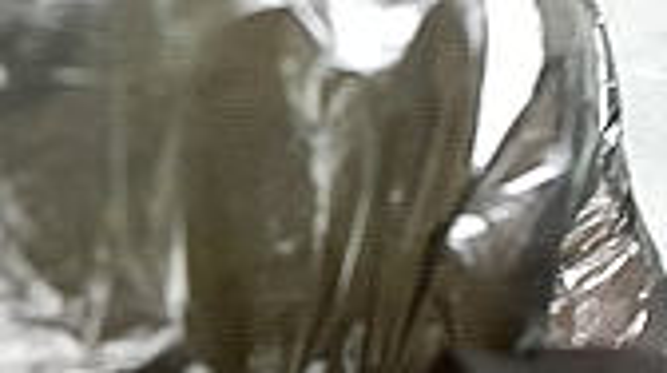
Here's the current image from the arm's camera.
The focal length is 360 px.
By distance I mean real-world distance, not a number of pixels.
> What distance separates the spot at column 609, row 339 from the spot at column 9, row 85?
8.6 in.
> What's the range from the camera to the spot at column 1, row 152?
3.3 in.
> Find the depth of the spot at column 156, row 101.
4.2 in.
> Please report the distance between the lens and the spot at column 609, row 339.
5.7 in.
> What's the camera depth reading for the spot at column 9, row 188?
3.3 in.
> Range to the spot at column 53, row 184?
3.5 in.
